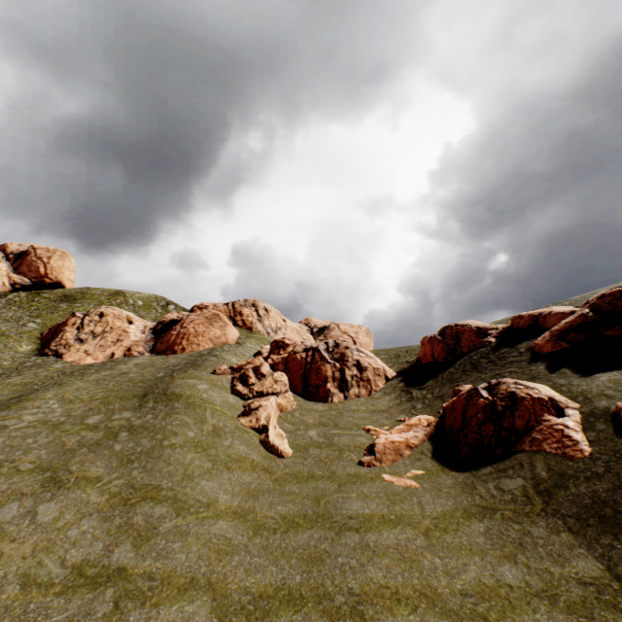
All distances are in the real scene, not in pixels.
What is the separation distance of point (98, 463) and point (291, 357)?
1797cm

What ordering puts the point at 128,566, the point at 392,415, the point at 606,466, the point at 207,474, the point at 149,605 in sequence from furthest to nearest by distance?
the point at 392,415, the point at 207,474, the point at 606,466, the point at 128,566, the point at 149,605

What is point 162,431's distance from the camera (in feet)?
54.5

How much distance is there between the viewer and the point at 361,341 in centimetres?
6362

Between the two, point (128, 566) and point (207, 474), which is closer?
point (128, 566)

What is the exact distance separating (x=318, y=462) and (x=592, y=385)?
13882mm

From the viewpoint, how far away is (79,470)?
1375 cm

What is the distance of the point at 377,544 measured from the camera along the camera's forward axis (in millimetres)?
10344

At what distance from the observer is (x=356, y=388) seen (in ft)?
91.5

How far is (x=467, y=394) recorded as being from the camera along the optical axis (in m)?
17.5

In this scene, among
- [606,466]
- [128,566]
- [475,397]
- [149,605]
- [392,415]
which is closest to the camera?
[149,605]

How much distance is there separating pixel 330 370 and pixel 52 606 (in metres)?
21.7

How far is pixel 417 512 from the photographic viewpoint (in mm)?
11859

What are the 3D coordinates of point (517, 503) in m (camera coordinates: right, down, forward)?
(7.38, 6.89, 11.11)

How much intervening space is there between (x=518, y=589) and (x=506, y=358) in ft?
53.6

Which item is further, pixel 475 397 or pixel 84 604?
pixel 475 397

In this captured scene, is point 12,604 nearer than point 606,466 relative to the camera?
Yes

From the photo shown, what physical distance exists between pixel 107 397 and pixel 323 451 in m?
14.9

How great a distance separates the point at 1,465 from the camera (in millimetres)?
13859

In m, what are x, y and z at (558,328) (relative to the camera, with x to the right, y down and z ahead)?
(15.88, 1.09, 19.97)

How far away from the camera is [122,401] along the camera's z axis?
1986 cm

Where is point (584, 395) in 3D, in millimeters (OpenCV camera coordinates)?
(12700, 3903, 14438)

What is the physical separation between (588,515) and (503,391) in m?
6.49
